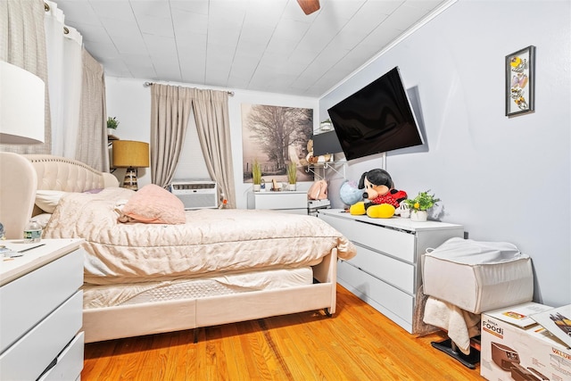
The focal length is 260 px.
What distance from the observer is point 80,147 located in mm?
2543

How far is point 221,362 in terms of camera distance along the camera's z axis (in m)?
1.48

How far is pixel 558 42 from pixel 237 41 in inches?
96.0

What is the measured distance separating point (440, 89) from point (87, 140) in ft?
11.1

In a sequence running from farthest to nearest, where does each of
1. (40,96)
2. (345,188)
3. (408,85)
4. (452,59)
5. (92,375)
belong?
(345,188) > (408,85) > (452,59) > (92,375) > (40,96)

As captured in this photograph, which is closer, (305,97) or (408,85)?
(408,85)

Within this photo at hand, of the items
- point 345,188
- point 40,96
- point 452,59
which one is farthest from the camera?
point 345,188

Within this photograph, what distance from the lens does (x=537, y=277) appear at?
5.05ft

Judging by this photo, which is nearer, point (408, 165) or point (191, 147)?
point (408, 165)

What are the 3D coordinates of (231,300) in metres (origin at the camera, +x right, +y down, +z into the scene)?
(-0.35, 0.71, 1.69)

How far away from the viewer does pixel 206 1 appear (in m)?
2.07

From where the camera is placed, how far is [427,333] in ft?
5.84

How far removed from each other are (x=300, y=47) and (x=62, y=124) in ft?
7.74

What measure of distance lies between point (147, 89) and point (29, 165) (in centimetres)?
284

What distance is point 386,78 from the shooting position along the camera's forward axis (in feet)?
7.72

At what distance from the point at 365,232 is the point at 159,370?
1725 millimetres

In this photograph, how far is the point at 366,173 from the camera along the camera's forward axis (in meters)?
2.82

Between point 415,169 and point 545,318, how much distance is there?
1.47m

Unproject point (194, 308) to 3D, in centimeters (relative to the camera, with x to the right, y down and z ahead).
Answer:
(-57, 74, 163)

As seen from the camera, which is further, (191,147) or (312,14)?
(191,147)

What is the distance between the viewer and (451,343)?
1.66 meters

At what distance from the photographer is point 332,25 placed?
2383 mm

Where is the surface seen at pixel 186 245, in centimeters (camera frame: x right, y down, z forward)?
(-60, 34, 158)
